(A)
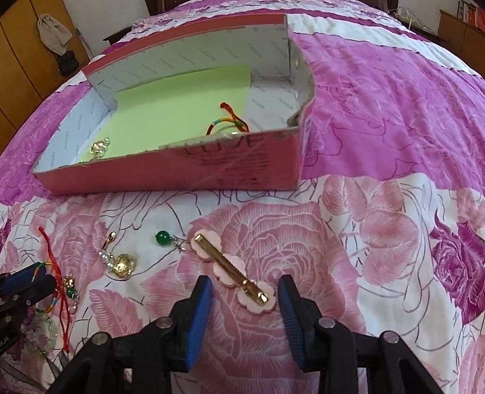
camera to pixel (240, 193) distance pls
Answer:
0.149m.
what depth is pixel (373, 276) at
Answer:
0.102m.
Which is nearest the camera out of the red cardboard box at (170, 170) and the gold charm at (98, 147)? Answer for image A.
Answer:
The red cardboard box.
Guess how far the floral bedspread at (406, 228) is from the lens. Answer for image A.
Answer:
0.107m.
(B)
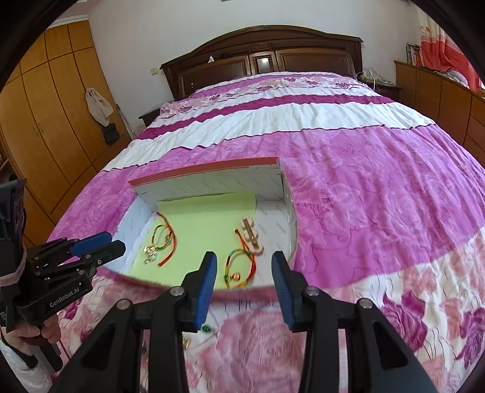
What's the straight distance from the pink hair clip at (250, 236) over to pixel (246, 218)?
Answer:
0.034m.
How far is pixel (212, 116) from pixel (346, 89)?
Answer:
0.813m.
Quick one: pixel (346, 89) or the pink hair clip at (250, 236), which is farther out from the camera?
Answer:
Pixel (346, 89).
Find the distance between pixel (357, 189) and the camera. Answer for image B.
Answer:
0.264m.
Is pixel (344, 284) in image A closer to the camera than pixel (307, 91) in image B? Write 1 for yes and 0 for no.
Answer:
1
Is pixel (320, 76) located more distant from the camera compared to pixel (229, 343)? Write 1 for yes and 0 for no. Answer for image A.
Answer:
1
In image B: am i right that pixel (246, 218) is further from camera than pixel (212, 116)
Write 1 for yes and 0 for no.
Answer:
0
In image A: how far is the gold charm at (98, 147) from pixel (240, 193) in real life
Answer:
0.181m.
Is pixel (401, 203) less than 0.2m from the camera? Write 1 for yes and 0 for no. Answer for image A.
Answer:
1
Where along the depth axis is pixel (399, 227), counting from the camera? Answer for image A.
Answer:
0.109m.
